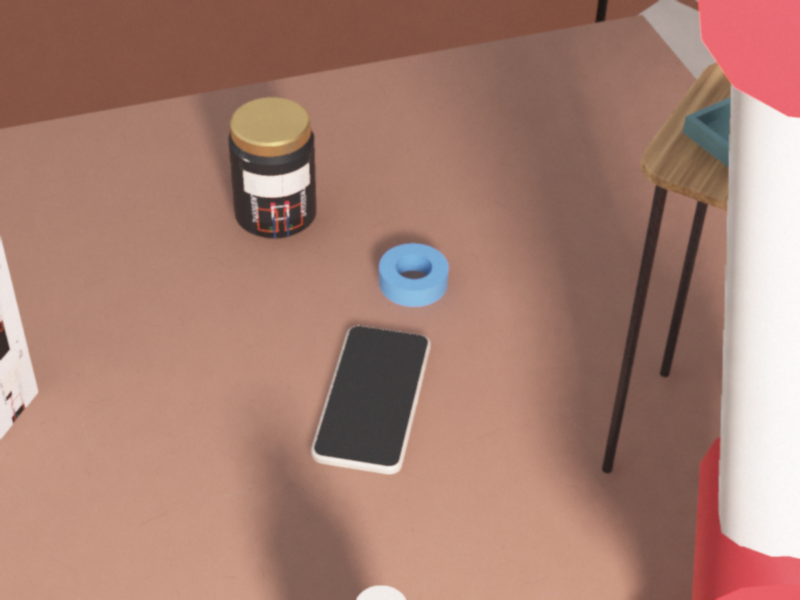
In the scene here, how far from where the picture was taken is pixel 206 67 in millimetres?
2513

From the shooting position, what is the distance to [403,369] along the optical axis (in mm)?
1128

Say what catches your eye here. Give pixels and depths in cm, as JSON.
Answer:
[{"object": "jar", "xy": [273, 168], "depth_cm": 118.8}, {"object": "phone", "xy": [372, 400], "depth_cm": 110.3}]

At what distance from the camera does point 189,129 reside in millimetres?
1365

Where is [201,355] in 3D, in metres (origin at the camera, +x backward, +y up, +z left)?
(-1.146, -0.046, 0.164)

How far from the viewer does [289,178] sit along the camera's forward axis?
47.26 inches

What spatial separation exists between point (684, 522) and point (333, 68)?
163.1 centimetres

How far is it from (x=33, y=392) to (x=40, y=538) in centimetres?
14.1

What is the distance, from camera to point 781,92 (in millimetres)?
519

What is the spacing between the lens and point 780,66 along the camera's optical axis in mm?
511

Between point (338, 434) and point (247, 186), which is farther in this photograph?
point (247, 186)

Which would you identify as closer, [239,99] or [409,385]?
[409,385]

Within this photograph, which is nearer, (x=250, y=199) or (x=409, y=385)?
(x=409, y=385)

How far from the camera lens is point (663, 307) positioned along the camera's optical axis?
1197 mm

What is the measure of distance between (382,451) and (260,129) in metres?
0.308

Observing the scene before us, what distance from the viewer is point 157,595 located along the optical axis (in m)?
0.979

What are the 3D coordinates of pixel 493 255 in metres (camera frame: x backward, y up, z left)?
(-1.241, 0.040, -0.084)

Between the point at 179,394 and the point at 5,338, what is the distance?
0.484 ft
